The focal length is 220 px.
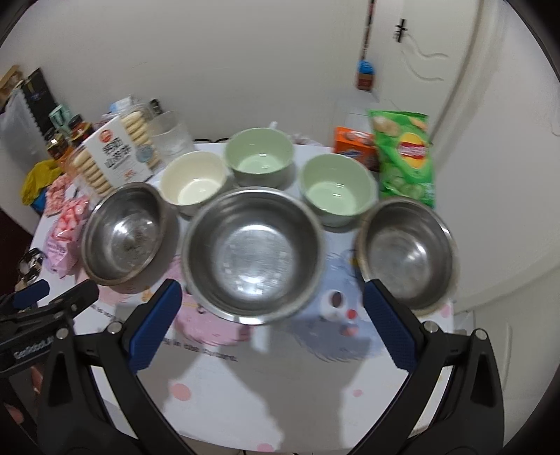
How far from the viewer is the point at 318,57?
666 millimetres

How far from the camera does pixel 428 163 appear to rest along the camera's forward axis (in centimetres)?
28.8

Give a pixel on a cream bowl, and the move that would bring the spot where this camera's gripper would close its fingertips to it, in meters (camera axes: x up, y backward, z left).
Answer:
(194,182), offset (0.107, -0.247, 0.142)

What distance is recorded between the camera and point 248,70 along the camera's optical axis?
0.747m

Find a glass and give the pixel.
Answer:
(172, 134)

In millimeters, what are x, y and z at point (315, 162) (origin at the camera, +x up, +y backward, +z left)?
(91, -327, -70)

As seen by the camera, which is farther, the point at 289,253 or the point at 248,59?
the point at 248,59

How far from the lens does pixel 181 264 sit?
246mm

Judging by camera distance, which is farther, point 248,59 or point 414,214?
point 248,59

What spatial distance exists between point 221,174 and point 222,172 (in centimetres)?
1.2

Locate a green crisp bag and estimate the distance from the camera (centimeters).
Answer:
(406,157), 28.6 centimeters

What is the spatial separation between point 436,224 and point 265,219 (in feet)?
0.912

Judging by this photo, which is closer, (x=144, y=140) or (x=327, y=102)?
(x=144, y=140)

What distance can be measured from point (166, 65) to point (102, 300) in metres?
0.951

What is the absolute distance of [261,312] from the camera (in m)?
0.227

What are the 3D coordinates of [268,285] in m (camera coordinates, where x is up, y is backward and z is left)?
(-0.088, -0.283, 0.003)

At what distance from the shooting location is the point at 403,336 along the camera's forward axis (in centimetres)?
6.4

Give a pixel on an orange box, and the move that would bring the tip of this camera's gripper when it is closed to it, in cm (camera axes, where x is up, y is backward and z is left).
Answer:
(354, 143), offset (17.3, -21.8, -14.7)

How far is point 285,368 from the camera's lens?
225 mm

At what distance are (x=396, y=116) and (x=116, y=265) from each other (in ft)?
1.743

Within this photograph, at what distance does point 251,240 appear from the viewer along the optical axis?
317 millimetres
